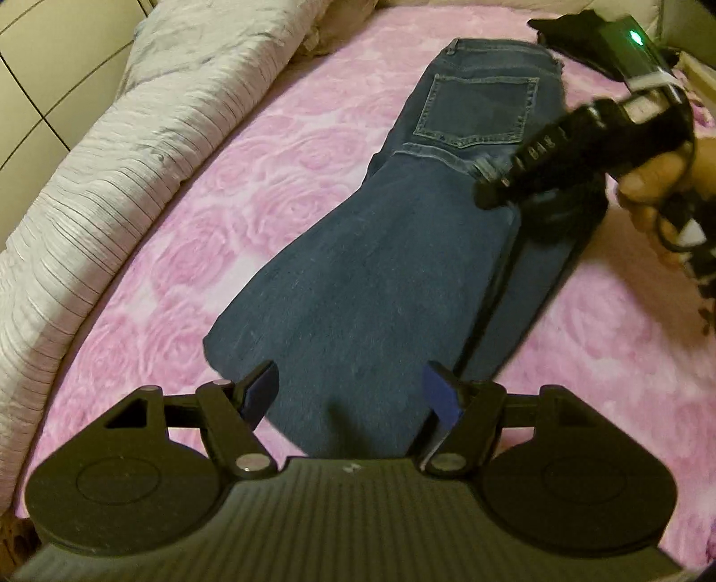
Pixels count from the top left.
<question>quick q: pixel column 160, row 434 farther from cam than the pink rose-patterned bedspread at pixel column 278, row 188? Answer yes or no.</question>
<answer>no</answer>
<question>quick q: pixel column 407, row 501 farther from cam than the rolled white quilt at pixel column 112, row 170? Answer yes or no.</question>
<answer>no</answer>
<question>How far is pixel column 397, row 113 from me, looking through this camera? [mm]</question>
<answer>407 mm</answer>
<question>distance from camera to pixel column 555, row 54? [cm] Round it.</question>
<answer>41 cm</answer>
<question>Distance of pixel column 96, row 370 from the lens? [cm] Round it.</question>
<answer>32 cm</answer>
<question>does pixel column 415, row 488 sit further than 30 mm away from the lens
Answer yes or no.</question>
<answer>yes</answer>
